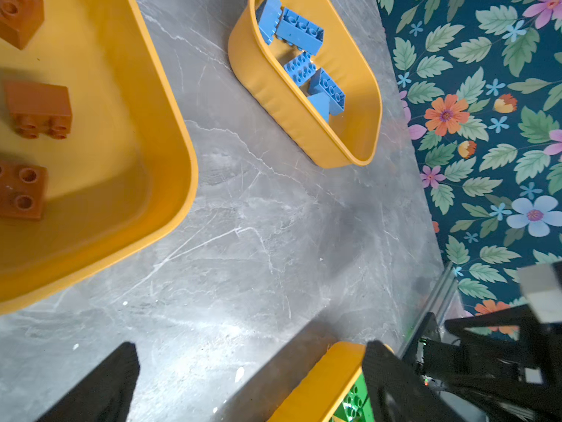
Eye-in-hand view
<question>Euclidean distance, fingertips → the brown-brick tray located at column 181, row 151? Round it.</question>
<answer>approximately 0.14 m</answer>
<question>pointing at the blue-brick tray located at column 259, row 82: required horizontal and vertical move
Round it.</question>
<answer>0.01 m right and 0.08 m up</answer>
<question>How much does the wrist need to advance for the fingertips to be even with the blue-brick tray located at column 259, row 82? Round it.</question>
<answer>approximately 0.26 m</answer>
